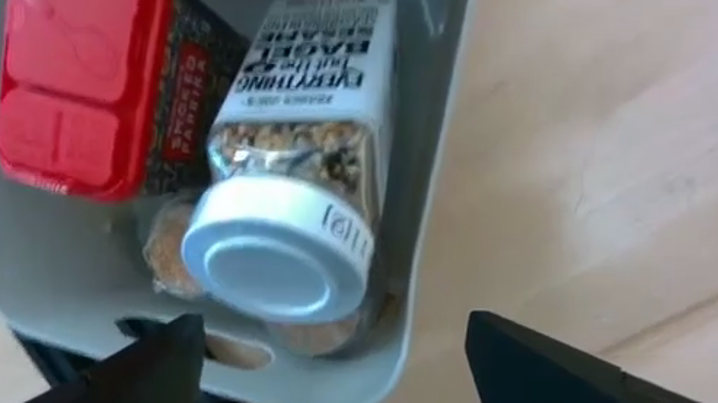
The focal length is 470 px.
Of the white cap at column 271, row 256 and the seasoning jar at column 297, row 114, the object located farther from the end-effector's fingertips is the seasoning jar.
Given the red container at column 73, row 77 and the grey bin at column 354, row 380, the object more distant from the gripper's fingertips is the red container.
